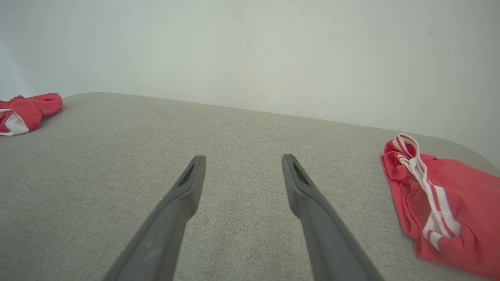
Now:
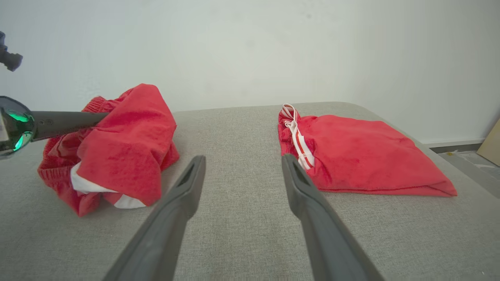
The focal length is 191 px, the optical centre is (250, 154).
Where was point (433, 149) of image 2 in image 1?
out of view
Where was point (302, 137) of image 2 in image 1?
[441, 189]
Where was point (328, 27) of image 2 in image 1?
[452, 49]
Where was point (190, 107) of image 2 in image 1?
[265, 108]
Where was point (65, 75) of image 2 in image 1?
[160, 54]
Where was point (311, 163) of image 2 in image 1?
[453, 230]
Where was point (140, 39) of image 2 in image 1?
[237, 32]
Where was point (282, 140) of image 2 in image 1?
[393, 179]
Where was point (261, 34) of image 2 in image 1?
[367, 45]
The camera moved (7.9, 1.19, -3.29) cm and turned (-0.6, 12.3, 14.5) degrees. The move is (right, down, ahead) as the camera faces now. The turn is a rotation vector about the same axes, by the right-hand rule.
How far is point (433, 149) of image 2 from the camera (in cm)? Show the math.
In image 1: out of view, so can't triangulate
Depth: about 80.9 cm
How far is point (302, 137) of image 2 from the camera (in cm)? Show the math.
In image 1: (441, 189)
Lens distortion: too large to triangulate
Depth: about 24.8 cm
